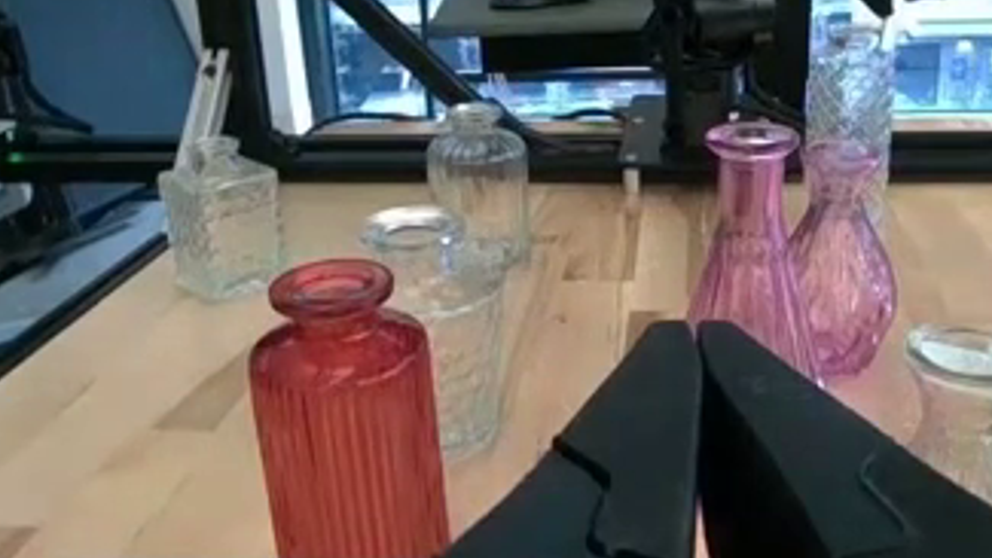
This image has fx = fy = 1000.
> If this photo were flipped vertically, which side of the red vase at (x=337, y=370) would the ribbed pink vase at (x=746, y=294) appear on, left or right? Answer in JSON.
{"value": "right"}
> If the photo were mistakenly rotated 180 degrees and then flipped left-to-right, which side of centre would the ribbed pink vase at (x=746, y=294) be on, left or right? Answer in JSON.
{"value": "right"}
